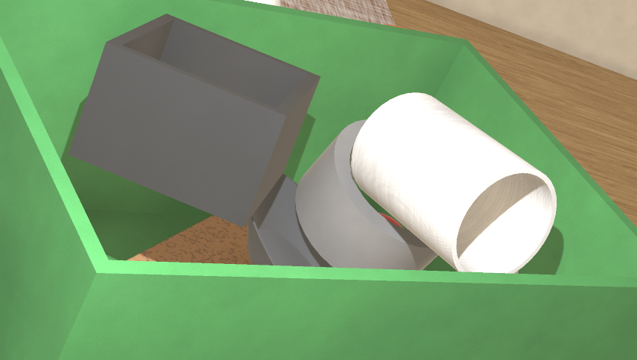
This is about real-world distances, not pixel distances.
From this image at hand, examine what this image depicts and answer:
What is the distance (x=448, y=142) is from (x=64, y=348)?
10.60 inches

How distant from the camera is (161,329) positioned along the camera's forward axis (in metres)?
0.57

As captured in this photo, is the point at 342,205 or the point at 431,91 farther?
the point at 431,91

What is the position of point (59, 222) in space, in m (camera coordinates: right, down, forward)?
(-0.111, 0.018, 0.557)

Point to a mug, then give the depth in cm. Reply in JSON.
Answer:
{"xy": [444, 179], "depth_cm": 70.9}

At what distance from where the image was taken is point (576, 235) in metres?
0.81

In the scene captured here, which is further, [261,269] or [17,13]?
[17,13]

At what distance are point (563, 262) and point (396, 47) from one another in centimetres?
18.5

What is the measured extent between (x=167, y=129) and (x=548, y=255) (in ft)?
0.95

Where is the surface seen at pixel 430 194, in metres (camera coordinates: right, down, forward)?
(0.062, 0.008, 0.712)

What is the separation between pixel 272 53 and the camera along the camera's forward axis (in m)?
0.84

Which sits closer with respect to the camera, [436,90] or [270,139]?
[270,139]

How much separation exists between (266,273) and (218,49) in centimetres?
22.3

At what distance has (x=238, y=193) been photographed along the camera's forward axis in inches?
26.21

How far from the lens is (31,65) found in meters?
0.76

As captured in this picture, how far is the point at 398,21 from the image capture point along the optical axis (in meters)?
3.42

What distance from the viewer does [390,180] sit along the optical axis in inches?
29.21

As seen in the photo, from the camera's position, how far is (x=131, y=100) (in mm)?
662
